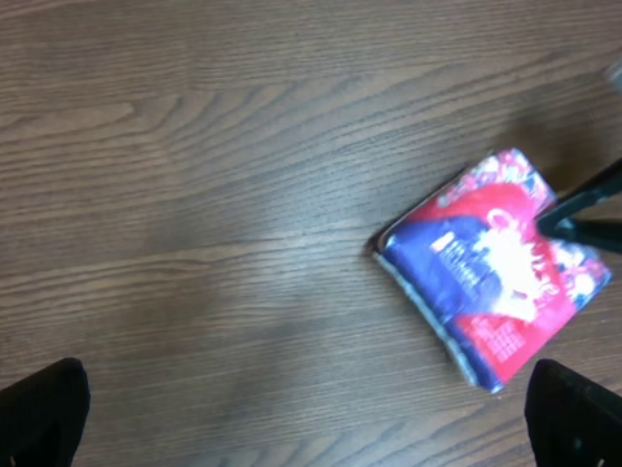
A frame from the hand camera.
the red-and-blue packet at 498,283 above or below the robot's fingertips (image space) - Above
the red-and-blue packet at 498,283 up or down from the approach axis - Down
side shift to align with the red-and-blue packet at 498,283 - Right: 14.2 cm
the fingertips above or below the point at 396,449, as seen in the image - Above
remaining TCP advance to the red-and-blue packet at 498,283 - 18.6 cm
